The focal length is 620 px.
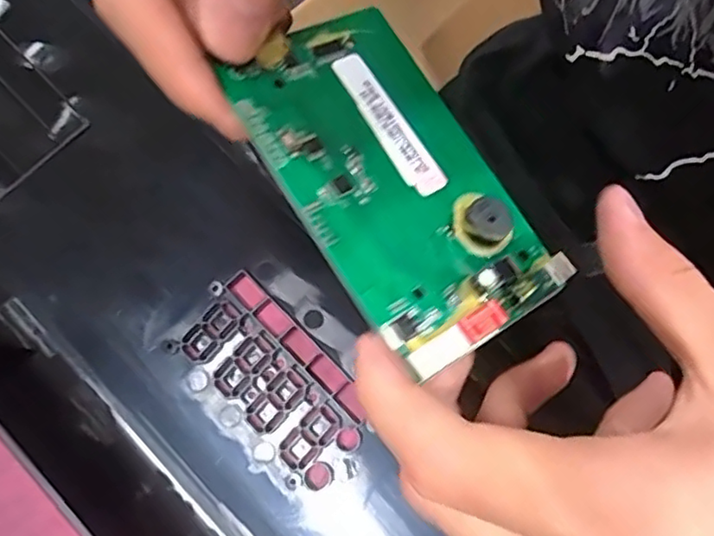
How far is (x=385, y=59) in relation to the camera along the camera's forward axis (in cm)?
19.5

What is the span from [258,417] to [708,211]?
0.269 m

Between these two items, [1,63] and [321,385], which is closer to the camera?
[321,385]

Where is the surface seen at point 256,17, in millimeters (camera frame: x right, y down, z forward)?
(-26, -66, 171)

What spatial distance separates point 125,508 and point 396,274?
0.474 ft

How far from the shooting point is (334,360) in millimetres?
246

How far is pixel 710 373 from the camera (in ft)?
0.422

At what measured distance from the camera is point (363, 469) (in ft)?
0.764

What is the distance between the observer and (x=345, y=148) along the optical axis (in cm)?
17.9

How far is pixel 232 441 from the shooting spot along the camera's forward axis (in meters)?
0.243

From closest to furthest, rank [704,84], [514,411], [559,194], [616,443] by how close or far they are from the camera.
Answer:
1. [616,443]
2. [514,411]
3. [704,84]
4. [559,194]

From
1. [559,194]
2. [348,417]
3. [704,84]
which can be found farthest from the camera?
[559,194]

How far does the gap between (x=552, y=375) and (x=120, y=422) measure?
6.59 inches

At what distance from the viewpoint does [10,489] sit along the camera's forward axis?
249 mm

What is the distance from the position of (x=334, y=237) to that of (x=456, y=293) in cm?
3.7

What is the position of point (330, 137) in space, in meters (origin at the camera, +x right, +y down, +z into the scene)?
(-0.007, -0.037, 0.179)

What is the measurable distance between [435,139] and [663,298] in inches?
3.25

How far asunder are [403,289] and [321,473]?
0.100 metres

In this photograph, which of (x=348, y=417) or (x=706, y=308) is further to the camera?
(x=348, y=417)

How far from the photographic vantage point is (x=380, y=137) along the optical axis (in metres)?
0.185

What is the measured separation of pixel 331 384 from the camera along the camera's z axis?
24.3cm

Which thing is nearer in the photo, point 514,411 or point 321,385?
point 514,411

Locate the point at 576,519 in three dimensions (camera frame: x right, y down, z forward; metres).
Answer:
(0.039, 0.045, 0.106)
